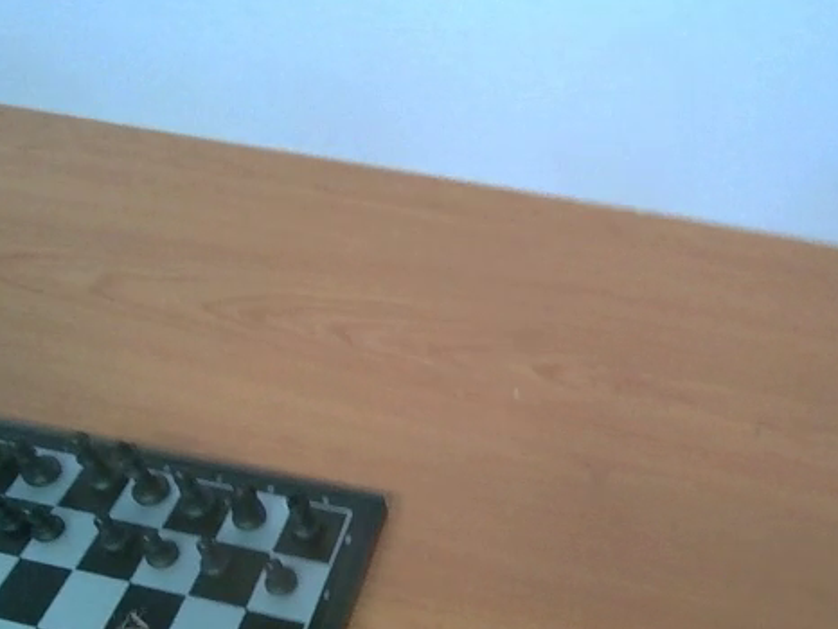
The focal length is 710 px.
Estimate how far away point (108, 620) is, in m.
0.340
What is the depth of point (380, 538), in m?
0.387
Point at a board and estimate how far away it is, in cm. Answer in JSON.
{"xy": [15, 599], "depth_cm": 34.6}
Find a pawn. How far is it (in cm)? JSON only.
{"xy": [38, 469], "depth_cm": 38.3}
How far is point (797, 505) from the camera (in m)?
0.403
